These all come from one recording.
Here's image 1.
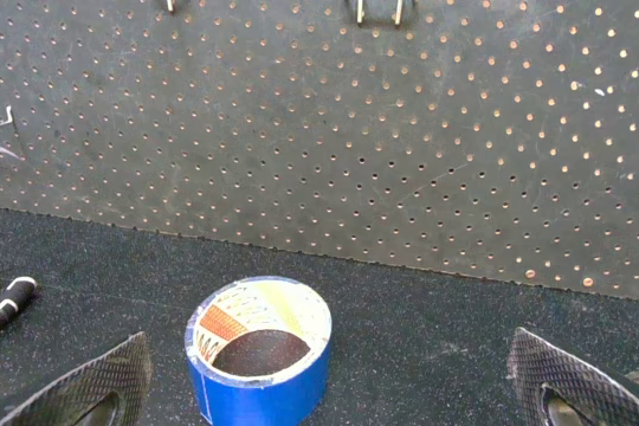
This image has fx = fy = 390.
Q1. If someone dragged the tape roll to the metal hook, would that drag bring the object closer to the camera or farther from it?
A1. Farther.

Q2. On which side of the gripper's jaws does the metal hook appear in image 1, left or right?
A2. Left.

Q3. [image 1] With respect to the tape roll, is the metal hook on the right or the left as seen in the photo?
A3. Left.

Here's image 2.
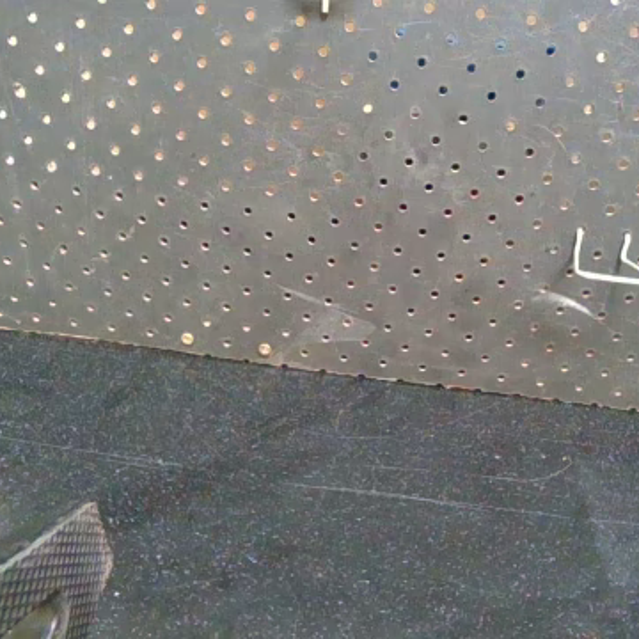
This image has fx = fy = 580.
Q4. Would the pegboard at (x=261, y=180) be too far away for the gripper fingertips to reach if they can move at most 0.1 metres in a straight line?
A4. Yes.

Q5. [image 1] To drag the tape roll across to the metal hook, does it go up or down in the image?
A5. Up.

